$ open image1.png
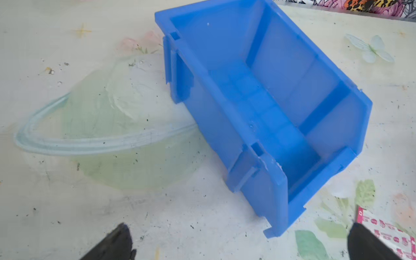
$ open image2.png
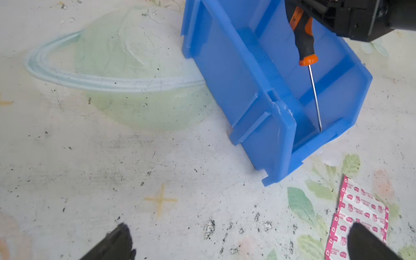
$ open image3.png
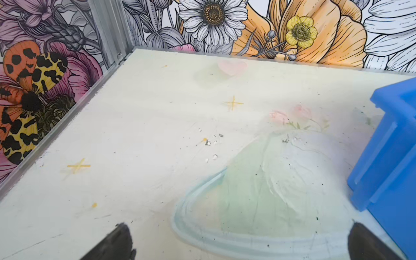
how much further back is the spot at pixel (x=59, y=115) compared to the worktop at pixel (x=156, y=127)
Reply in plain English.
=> The spot at pixel (x=59, y=115) is more remote from the camera than the worktop at pixel (x=156, y=127) by 8.2 cm.
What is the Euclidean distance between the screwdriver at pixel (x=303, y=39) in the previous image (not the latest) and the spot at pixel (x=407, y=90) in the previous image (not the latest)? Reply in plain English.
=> Straight-line distance, the screwdriver at pixel (x=303, y=39) in the previous image (not the latest) to the spot at pixel (x=407, y=90) in the previous image (not the latest): 41.2 cm.
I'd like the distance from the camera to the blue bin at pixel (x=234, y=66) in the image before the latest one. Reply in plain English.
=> The camera depth at the blue bin at pixel (x=234, y=66) in the image before the latest one is 22.8 cm.
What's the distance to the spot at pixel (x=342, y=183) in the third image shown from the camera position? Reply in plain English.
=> The range from the camera to the spot at pixel (x=342, y=183) in the third image shown is 22.3 cm.
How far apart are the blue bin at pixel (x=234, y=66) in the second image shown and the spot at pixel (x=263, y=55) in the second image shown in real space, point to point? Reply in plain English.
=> From the blue bin at pixel (x=234, y=66) in the second image shown to the spot at pixel (x=263, y=55) in the second image shown it is 15.8 cm.
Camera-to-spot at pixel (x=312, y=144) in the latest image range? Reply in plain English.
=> The spot at pixel (x=312, y=144) in the latest image is at a depth of 26.0 cm.
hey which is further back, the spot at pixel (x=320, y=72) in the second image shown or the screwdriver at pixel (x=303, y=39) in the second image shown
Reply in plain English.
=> Of the spot at pixel (x=320, y=72) in the second image shown and the screwdriver at pixel (x=303, y=39) in the second image shown, the camera is farther from the spot at pixel (x=320, y=72) in the second image shown.
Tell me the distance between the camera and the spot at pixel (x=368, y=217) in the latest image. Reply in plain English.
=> The camera is separated from the spot at pixel (x=368, y=217) in the latest image by 19.7 cm.
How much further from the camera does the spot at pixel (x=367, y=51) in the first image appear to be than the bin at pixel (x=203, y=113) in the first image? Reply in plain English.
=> The depth gap between the bin at pixel (x=203, y=113) in the first image and the farther spot at pixel (x=367, y=51) in the first image is 16.8 cm.
